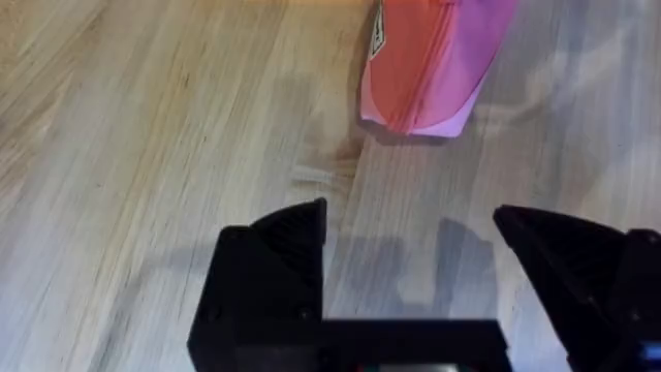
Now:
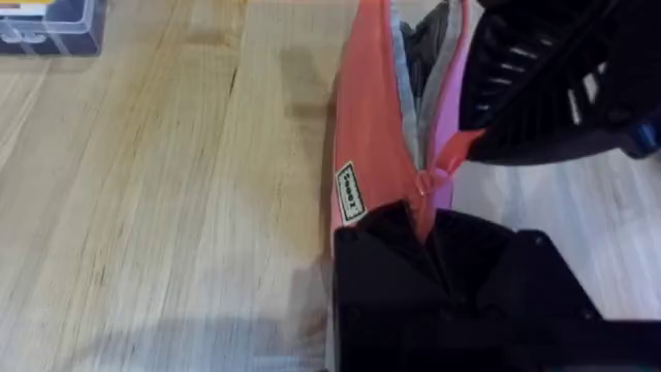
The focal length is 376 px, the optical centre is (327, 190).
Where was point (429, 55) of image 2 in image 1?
out of view
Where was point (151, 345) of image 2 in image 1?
[218, 139]
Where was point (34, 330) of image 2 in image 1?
[136, 109]
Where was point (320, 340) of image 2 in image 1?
[352, 165]
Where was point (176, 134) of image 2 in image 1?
out of view
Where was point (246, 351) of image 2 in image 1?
[291, 160]
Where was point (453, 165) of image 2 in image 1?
out of view
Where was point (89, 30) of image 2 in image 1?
out of view
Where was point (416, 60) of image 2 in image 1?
out of view
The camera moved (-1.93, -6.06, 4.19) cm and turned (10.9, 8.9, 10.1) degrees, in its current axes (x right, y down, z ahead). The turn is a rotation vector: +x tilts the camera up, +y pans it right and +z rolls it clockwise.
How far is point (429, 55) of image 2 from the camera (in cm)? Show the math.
In image 1: out of view, so can't triangulate
Depth ≈ 24.2 cm
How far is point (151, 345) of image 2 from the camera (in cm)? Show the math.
In image 1: (218, 139)
Lens distortion: small
Corrected for the turn = (218, 139) rotated by (-10.9, -8.9, -10.1) degrees = (150, 236)
Disparity in y = 236 - 345 = -109 px
Pixels from centre = 236 - 190 = 46 px
Depth = (focal length * move down - pixels from centre * move ahead) / disparity = (376 * (-6.06) - 46 * 4.19) / (-109) = (-2278.56 - 192.74) / (-109) = -2471.3 / (-109) = 22.7 cm
